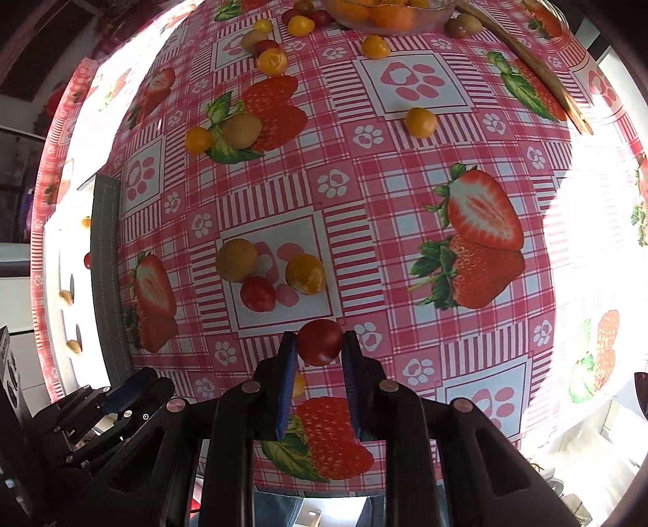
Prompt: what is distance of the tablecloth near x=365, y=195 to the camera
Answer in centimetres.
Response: 14.0 cm

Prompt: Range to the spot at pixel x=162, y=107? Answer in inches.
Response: 7.0 in

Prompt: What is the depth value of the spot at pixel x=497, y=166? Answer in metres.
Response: 0.121 m

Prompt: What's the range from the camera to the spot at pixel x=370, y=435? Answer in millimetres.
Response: 64 mm

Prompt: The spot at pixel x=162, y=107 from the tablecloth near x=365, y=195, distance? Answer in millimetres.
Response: 235 mm

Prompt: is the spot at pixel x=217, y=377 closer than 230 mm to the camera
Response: Yes

